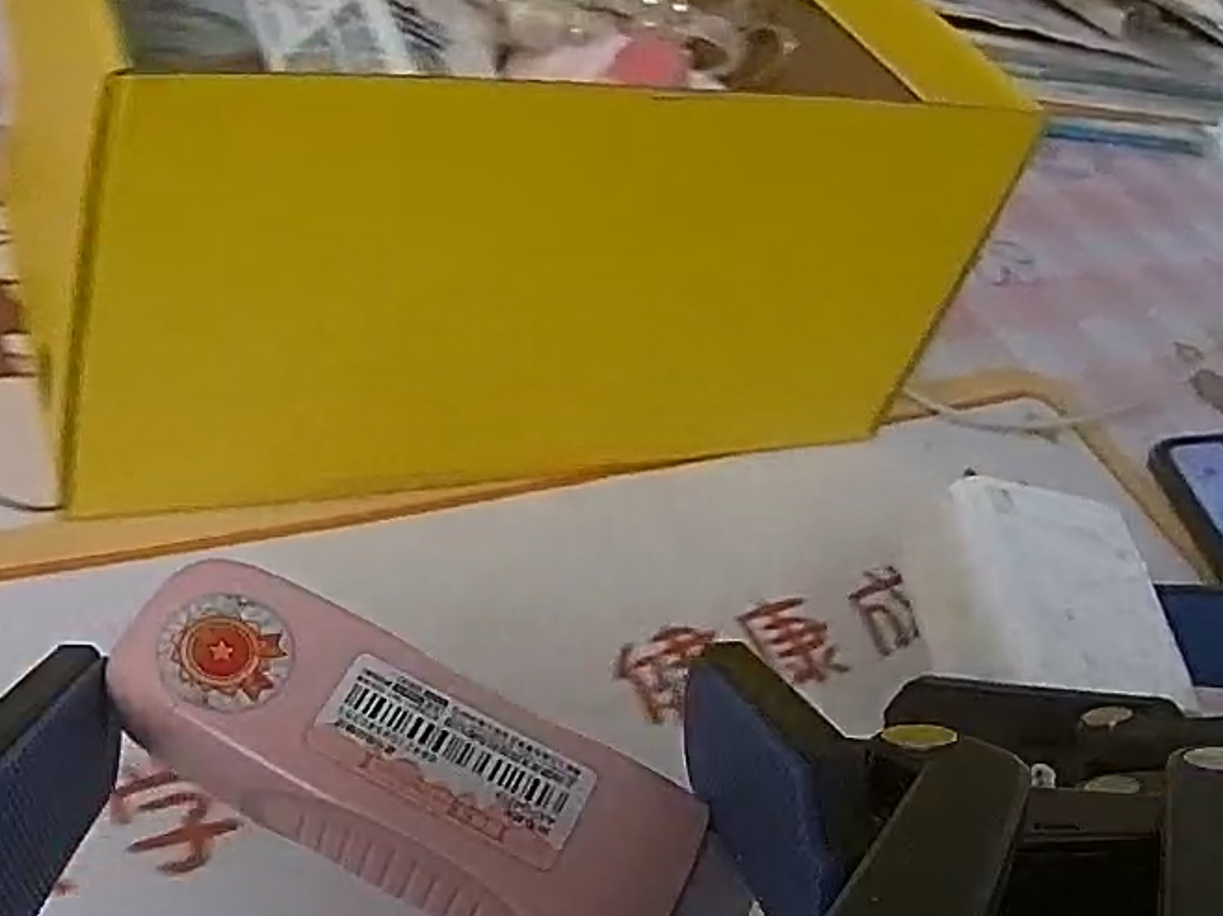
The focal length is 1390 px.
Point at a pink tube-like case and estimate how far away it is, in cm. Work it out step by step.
Location: (426, 772)
Edges: (375, 886), (481, 688)
Apparent size = √((481 − 375)² + (886 − 688)²) = 225 px
Physical size ≈ 2.3 cm
Distance = focal length × physical size / apparent size = 1390 × 2.3 / 225 = 14.2 cm
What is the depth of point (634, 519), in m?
0.354
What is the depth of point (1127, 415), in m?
0.456
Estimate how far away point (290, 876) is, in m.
0.255
